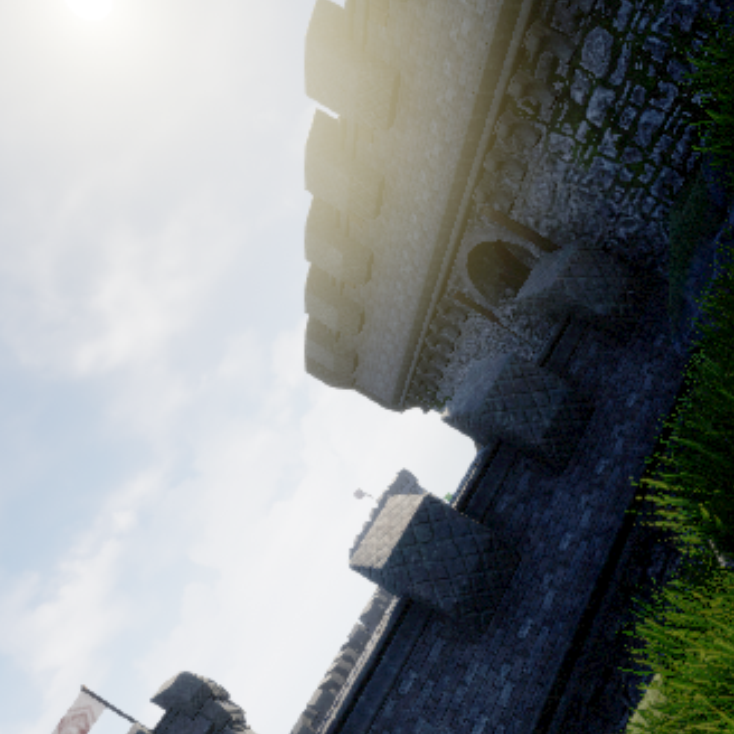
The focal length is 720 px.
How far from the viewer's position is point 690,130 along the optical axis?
10.9 meters

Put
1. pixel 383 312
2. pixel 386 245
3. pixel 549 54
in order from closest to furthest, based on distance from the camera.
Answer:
pixel 549 54
pixel 386 245
pixel 383 312

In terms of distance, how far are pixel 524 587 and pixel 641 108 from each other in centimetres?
805

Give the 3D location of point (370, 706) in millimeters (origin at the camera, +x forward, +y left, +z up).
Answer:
(10444, -131, -4744)

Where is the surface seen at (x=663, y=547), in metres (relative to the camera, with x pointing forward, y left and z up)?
(12.13, -5.27, -3.18)

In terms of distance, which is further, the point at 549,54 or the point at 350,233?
the point at 350,233

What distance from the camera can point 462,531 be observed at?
11.0 meters

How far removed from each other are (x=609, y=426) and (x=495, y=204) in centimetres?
555

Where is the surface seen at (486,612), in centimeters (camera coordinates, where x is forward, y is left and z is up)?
(1077, -185, -365)

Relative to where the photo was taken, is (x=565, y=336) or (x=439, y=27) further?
(x=565, y=336)

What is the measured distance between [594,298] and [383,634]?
690cm

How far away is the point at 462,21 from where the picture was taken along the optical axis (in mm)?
11398

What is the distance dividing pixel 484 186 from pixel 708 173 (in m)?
6.85

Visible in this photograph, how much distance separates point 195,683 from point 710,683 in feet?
119

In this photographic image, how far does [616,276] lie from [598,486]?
410 centimetres

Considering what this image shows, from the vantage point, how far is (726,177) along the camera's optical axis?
26.3 ft

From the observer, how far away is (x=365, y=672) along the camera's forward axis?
1068cm

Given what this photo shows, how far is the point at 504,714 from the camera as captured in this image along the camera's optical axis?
10497 millimetres

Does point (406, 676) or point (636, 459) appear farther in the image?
point (636, 459)

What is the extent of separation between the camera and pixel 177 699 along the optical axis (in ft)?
120

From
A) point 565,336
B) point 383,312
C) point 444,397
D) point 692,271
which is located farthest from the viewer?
point 444,397

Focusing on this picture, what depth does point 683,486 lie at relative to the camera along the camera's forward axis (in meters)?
6.02

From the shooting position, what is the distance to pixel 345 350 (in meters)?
24.0
